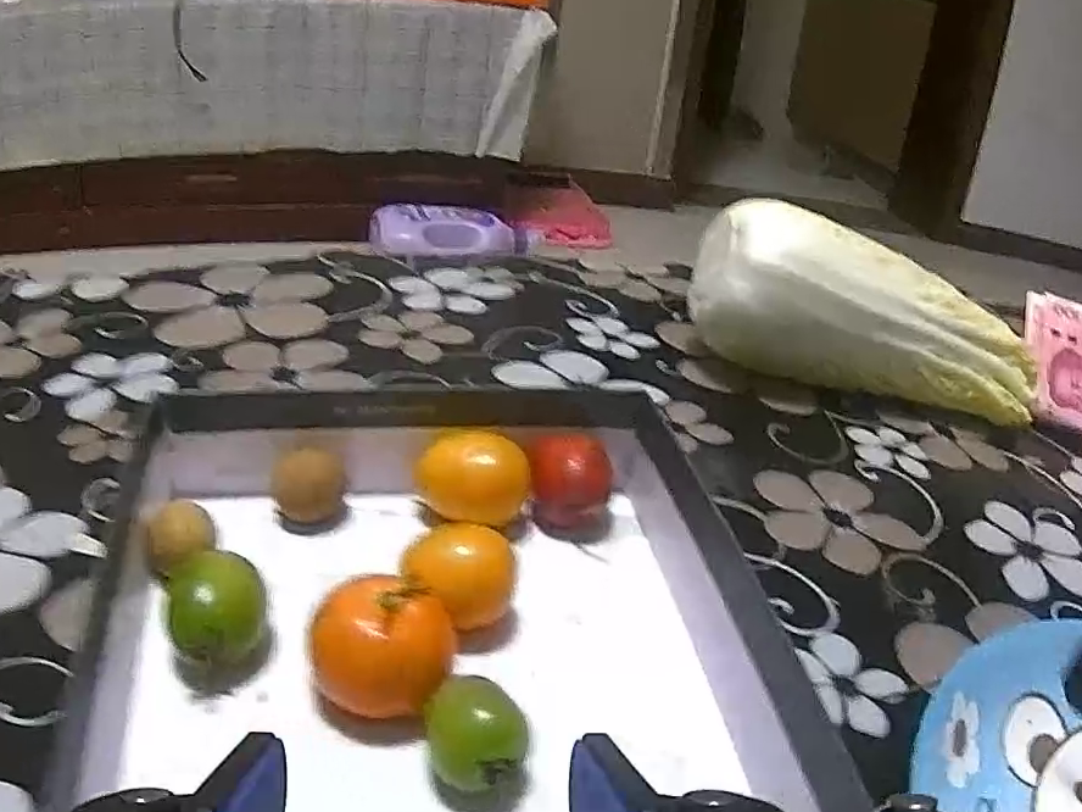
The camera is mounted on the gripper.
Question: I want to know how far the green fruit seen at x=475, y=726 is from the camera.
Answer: 21.6 centimetres

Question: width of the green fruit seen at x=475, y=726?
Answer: 2.4 centimetres

